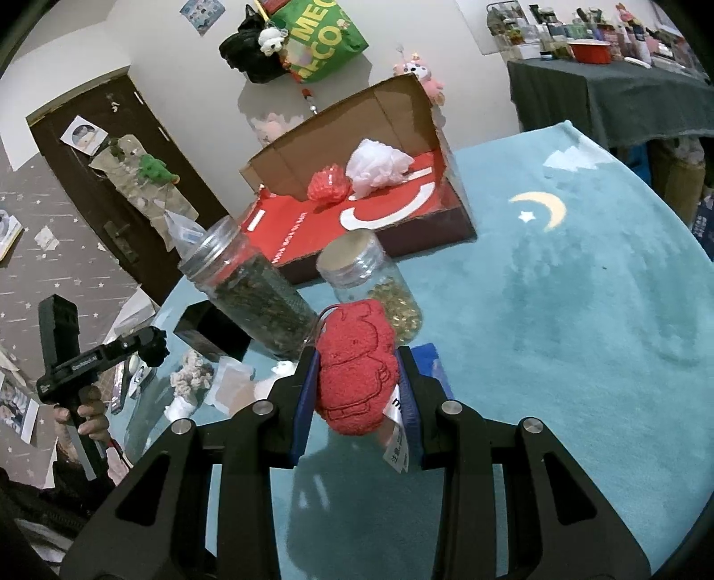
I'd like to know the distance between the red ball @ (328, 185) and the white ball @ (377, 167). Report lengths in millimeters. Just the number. 89
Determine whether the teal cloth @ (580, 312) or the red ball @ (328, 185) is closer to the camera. teal cloth
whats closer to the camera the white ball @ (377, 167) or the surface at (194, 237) white ball @ (377, 167)
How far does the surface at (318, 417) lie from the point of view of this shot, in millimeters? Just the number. 178
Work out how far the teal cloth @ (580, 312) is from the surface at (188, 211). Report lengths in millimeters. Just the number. 1743
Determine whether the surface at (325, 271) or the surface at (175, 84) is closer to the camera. surface at (325, 271)
